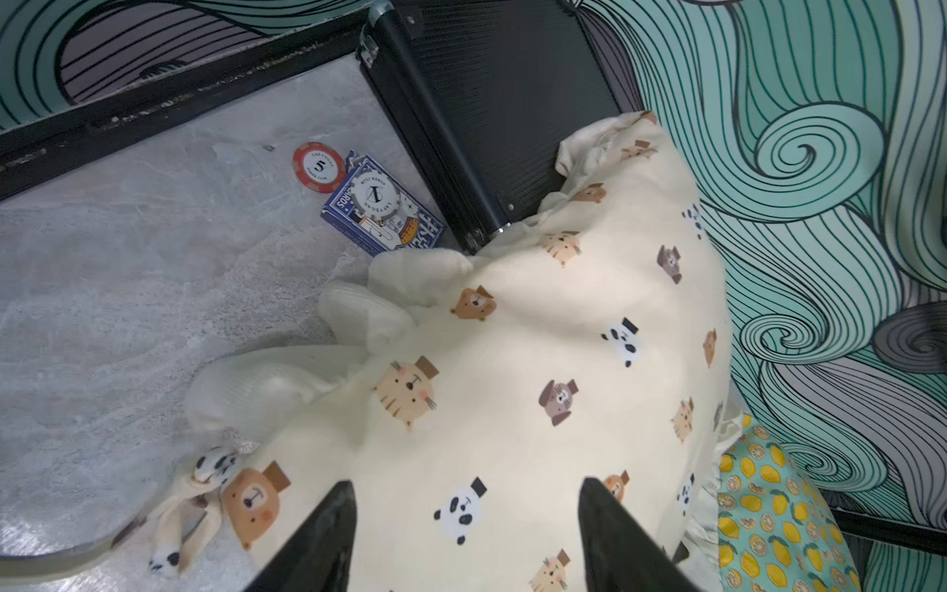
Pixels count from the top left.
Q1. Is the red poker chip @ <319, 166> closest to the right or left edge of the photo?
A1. left

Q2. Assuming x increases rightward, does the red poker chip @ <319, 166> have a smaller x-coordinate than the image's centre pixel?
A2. yes

